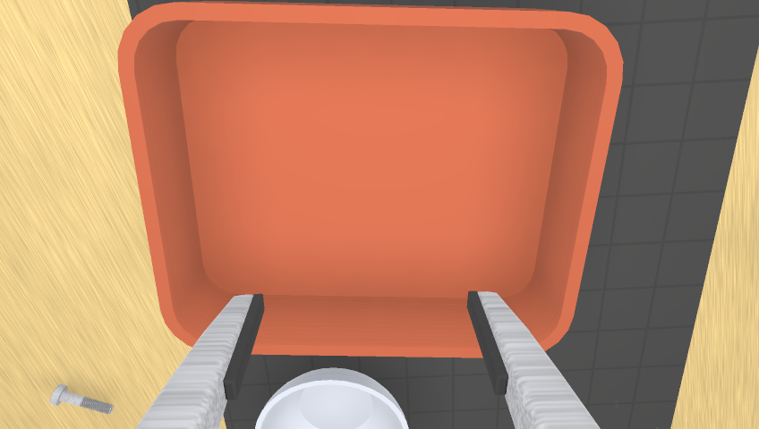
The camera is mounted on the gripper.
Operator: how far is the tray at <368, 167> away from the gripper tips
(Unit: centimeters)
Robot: 12.8
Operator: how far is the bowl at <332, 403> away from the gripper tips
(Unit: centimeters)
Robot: 20.1
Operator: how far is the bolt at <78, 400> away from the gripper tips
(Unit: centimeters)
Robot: 25.9
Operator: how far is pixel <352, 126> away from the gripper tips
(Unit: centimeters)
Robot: 12.9
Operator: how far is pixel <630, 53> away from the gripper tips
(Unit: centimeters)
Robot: 18.0
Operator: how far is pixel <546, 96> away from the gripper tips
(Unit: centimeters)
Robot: 15.3
